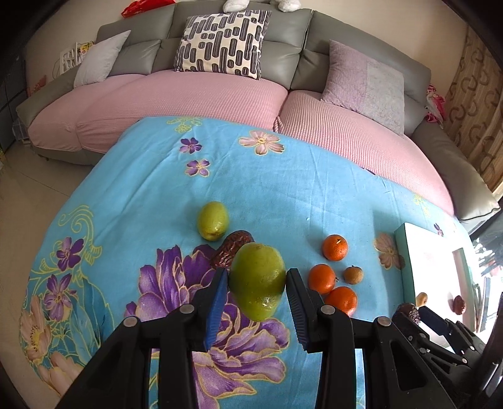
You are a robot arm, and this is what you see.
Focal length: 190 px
The breadth of the green fruit near (257, 274) is about 36mm.
In this photo, of the green fruit near (257, 274) and the blue flowered cloth, the more distant one is the blue flowered cloth.
